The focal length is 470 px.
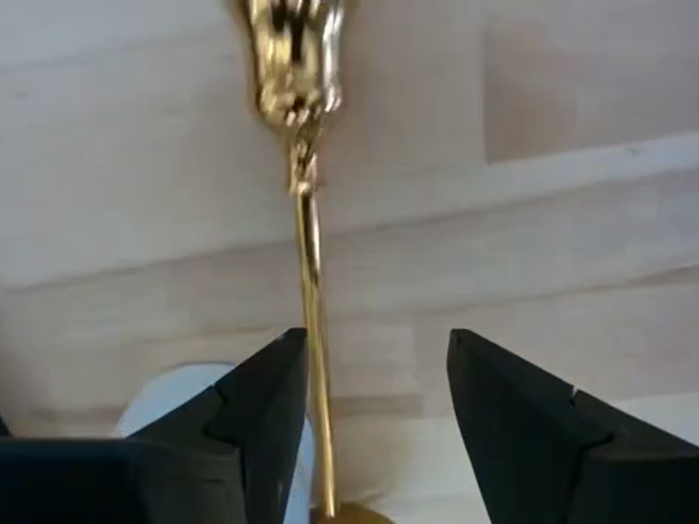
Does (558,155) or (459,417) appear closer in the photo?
(459,417)

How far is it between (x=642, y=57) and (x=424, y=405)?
0.126 m

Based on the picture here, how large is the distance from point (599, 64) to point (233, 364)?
0.143 metres

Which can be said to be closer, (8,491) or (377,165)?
(8,491)

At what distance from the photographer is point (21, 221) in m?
0.140

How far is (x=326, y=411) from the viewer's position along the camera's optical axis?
164 millimetres

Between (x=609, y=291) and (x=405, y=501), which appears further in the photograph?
(x=405, y=501)

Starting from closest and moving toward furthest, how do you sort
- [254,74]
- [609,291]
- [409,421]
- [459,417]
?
[459,417] < [254,74] < [609,291] < [409,421]

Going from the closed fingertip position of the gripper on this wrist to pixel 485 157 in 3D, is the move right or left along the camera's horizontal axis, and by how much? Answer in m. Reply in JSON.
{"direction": "right", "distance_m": 0.032}

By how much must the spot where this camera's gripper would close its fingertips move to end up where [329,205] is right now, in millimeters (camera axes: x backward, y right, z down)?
(-29, -12, -37)

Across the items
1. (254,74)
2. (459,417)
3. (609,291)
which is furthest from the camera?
(609,291)

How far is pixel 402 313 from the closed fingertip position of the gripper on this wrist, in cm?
4.8

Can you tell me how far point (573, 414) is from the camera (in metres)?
0.067

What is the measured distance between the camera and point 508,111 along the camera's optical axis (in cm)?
12.8

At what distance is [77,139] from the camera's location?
0.130 meters

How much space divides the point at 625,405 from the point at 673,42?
12.1cm

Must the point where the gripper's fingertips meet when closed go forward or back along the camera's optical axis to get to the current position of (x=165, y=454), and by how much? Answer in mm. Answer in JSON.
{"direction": "back", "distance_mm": 72}

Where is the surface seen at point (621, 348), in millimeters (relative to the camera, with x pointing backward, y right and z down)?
(-163, 92, 30)

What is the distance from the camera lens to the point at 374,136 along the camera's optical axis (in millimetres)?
130

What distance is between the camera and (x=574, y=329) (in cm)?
15.9

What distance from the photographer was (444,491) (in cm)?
19.4

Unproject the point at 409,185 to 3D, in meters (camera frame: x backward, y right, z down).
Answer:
(-0.137, 0.017, -0.022)

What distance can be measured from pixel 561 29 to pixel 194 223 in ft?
0.369

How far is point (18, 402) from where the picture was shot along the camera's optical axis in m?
0.171

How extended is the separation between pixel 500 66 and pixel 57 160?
125mm

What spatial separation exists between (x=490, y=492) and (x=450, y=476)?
115mm

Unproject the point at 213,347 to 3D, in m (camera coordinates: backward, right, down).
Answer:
(-0.161, -0.047, 0.029)
